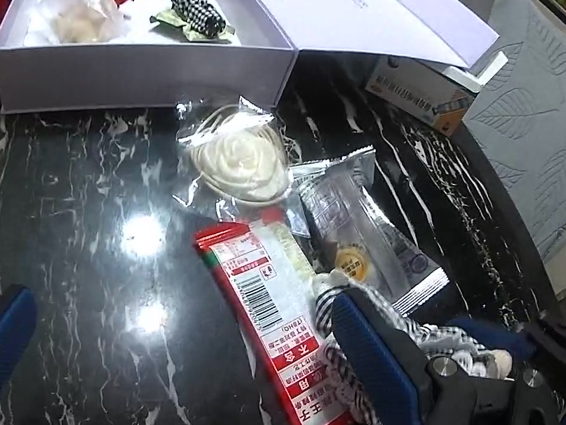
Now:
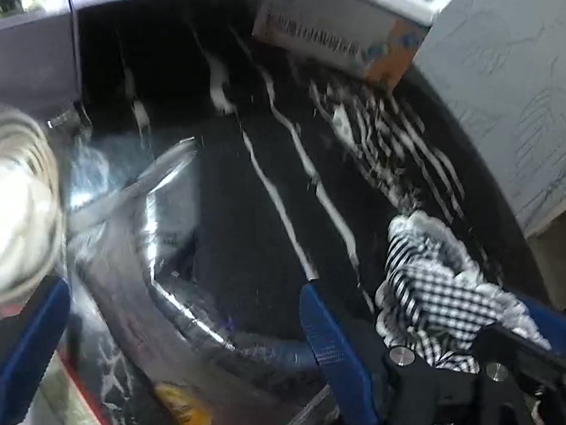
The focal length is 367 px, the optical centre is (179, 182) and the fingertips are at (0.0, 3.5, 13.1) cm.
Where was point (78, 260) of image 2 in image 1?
[301, 192]
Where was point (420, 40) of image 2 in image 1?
[470, 104]
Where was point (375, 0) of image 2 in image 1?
[445, 73]
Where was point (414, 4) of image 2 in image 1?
[468, 78]
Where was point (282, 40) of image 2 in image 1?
[385, 94]
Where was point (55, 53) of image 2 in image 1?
[270, 74]
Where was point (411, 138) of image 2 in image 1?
[460, 167]
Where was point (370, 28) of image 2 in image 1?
[440, 92]
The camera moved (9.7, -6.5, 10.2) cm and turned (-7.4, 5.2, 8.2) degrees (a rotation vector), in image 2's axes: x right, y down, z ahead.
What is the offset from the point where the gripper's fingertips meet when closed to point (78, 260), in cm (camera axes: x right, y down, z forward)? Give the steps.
Same point in image 1: (301, 192)
Lens distortion: small
Corrected for the turn = (301, 192) rotated by (7.4, -5.2, -8.2) degrees = (263, 130)
Disparity in x = 263 - 78 = 185 px
Pixels from centre = 263 - 179 = 84 px
Depth = (focal length · move right - pixels from centre · move ahead) / disparity = (367 · 9.7 - 84 · 10.2) / 185 = (3559.9 - 856.8) / 185 = 2703.1 / 185 = 14.6 cm
Right of the camera ≈ -4.2 cm
Down from the camera ≈ 3.2 cm
From the fingertips = (right, down, depth) - fingertips = (-4.2, 3.2, 14.6) - (0.0, 3.5, 13.1) = (-4.2, -0.3, 1.5) cm
Is that point where the fingertips would close? no
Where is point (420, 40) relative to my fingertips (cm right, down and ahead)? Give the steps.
Same point in image 1: (470, 104)
Lens distortion: too large to triangulate
Depth by eye ≈ 19.9 cm
Right of the camera ≈ 16.6 cm
Down from the camera ≈ -9.8 cm
From the fingertips = (right, down, depth) - fingertips = (16.6, -9.8, 19.9) - (0.0, 3.5, 13.1) = (16.6, -13.3, 6.8) cm
Is that point where the fingertips would close? no
